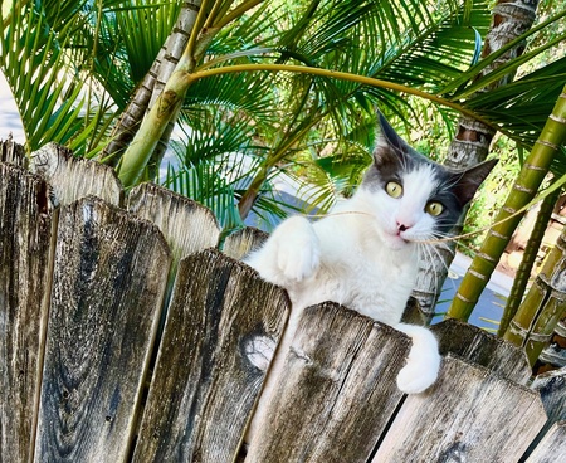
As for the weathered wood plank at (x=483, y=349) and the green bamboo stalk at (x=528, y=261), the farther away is the green bamboo stalk.
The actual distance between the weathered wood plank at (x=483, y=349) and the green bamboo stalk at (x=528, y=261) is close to 343 millimeters.
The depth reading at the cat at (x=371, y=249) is 911 millimeters.
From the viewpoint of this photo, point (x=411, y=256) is 924 millimeters away.
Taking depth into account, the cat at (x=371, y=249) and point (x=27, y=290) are 403 millimeters apart.
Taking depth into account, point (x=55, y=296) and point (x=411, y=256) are 422 millimeters apart.
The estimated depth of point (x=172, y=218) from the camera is 874 millimeters.
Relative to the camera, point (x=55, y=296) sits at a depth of 842 millimeters.
